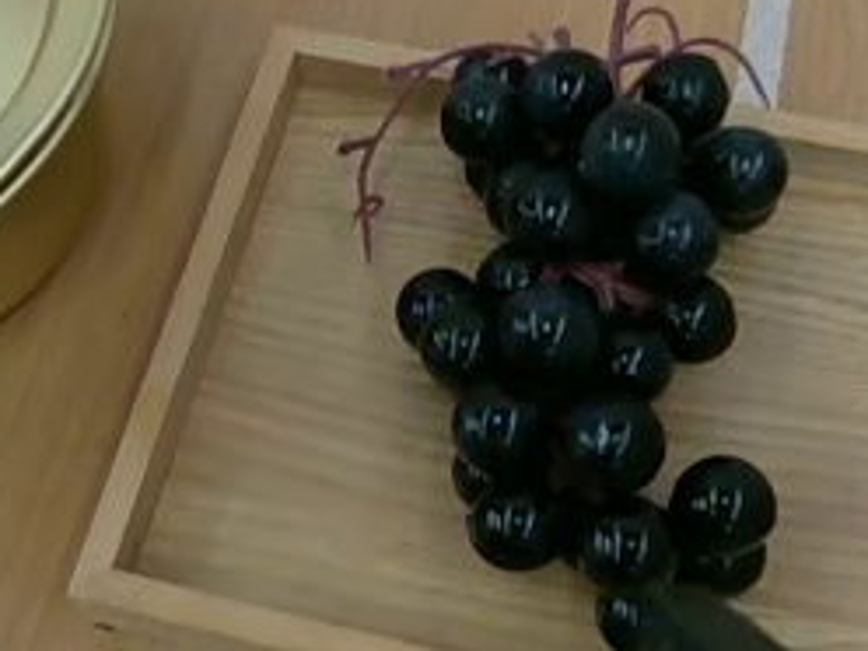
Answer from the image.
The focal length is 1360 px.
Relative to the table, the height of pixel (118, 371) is 0 mm.
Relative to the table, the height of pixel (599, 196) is 62 mm.
